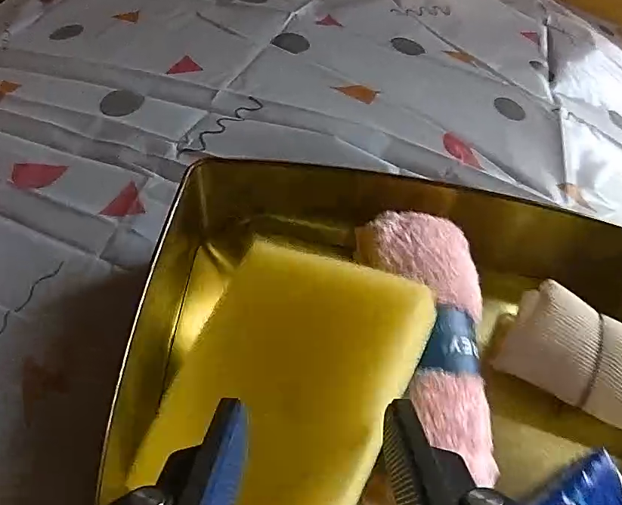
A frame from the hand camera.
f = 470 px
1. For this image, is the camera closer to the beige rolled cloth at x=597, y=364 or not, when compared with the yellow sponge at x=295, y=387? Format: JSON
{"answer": false}
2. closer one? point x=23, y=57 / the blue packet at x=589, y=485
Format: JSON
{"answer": "blue packet at x=589, y=485"}
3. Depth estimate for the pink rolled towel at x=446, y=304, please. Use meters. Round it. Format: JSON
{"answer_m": 0.17}
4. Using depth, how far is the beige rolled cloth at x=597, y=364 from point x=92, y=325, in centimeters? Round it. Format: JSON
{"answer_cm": 22}
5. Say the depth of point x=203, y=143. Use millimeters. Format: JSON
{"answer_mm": 261}
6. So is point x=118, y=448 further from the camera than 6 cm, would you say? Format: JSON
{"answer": true}
